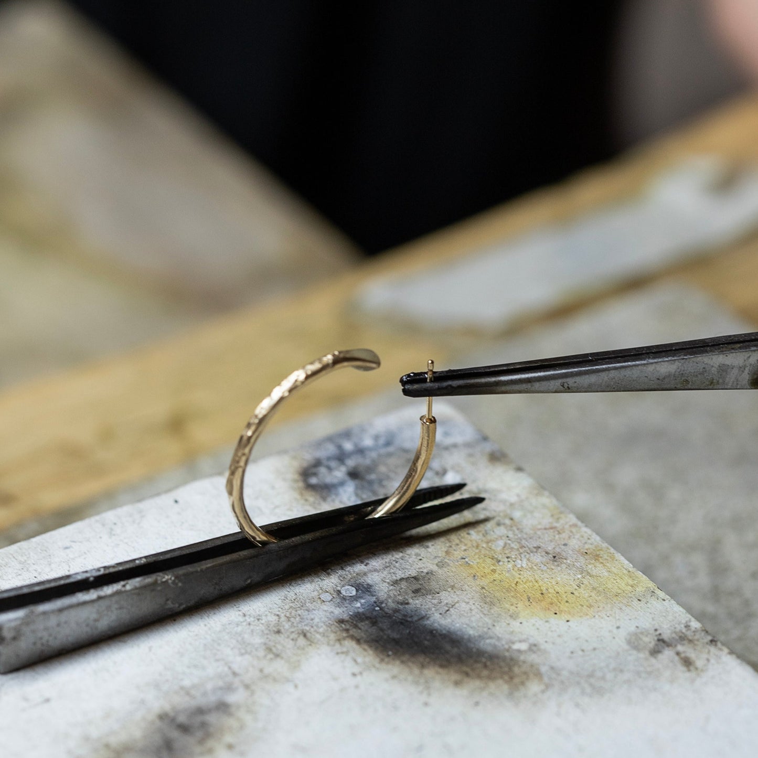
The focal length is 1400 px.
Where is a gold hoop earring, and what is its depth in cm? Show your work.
Position in the image: (274, 405)
Opposite edges: (230, 468), (430, 402)
Size in the image = √((430 - 230)² + (468 - 402)²) = 211 px
True size ≈ 2.5 cm
Distance = focal length × true size / size in the image = 1400 × 2.5 / 211 = 16.6 cm
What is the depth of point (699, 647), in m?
0.17
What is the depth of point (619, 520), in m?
0.23
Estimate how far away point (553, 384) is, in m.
0.17
